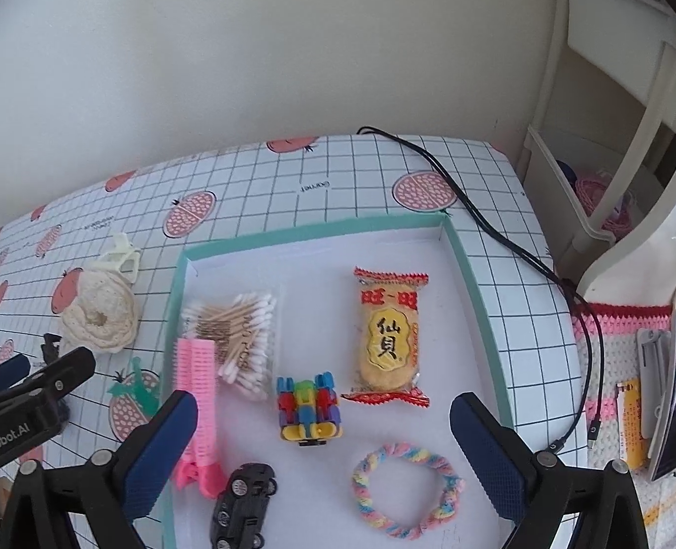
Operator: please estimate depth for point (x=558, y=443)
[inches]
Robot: 6.0 inches
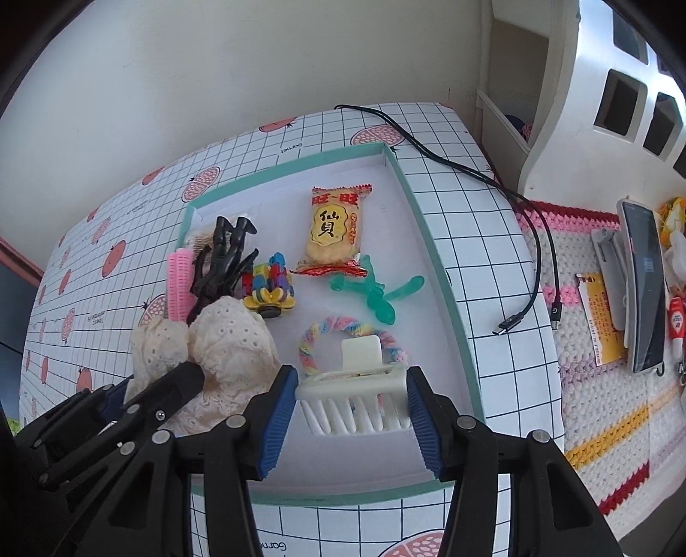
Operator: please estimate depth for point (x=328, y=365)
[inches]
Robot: 7.1 inches
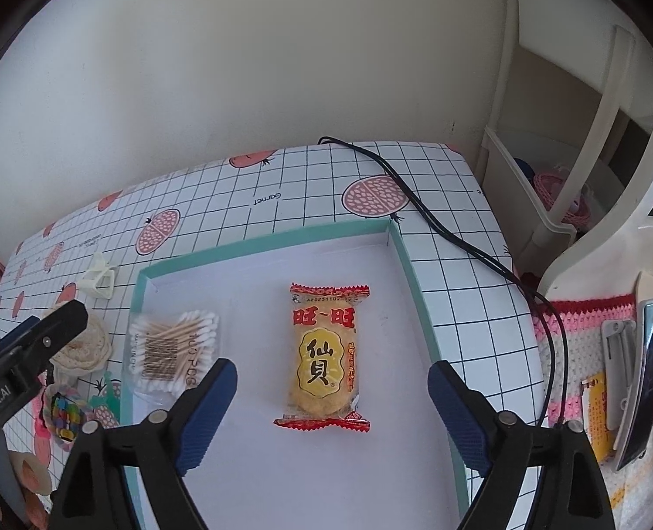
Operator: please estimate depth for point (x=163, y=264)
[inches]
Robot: 8.1 inches
